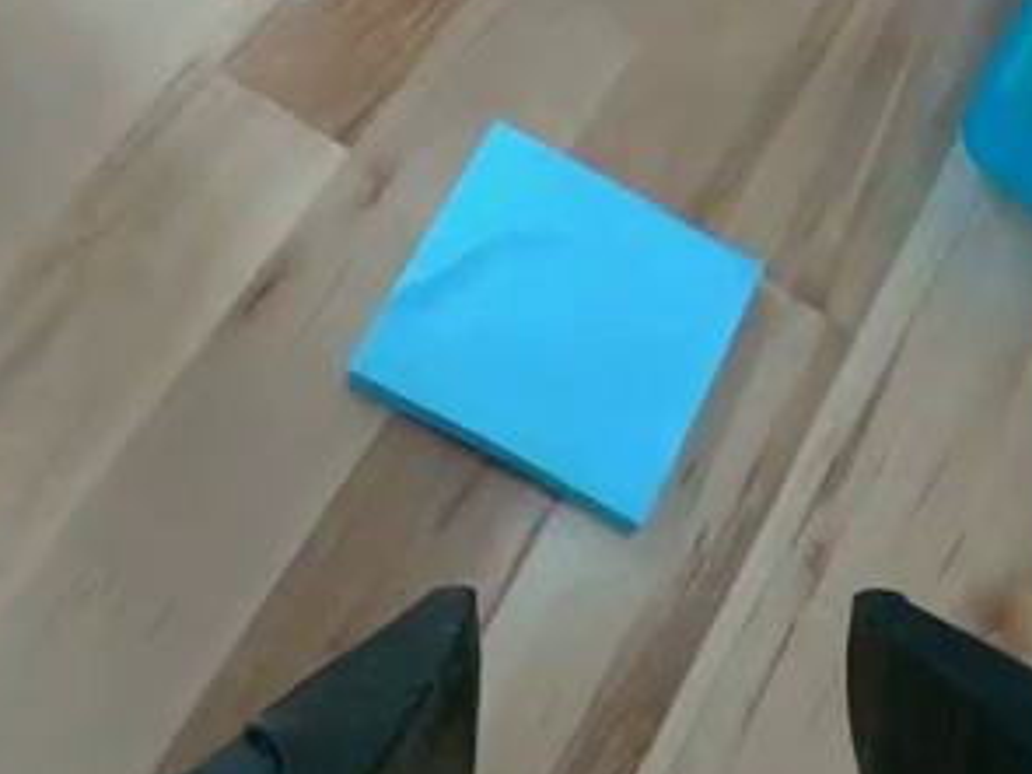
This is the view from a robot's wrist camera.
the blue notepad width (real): 3in
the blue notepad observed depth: 11in
